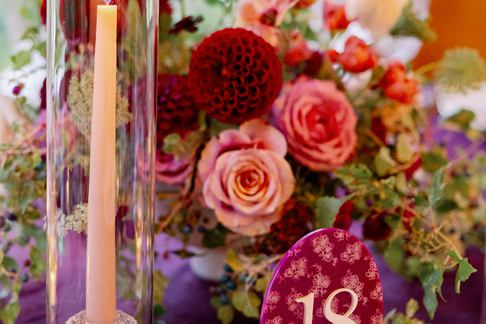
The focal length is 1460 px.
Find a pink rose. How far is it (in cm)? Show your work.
Pixel: (246, 176)
Opposite edges: (247, 122), (247, 235)
Apparent size = 235 - 122 = 113 px
Actual size ≈ 7.6 cm
Distance = focal length * actual size / apparent size = 1460 * 7.6 / 113 = 98.2 cm
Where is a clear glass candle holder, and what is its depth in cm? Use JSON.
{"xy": [100, 123], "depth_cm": 89.4}
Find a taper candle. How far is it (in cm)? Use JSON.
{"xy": [103, 154], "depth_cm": 89.9}
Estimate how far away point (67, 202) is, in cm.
90.7
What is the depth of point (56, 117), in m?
0.905
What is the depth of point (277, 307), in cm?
88.7
